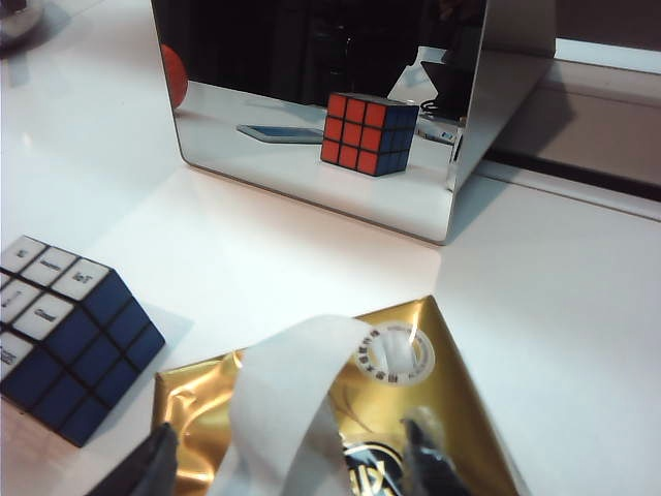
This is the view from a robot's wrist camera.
Lateral shift needed to align the end effector with the cube near <79, 340>?
left: 9.2 centimetres
What's the approach-axis offset to the cube near <79, 340> from the fingertips?
7.3 centimetres
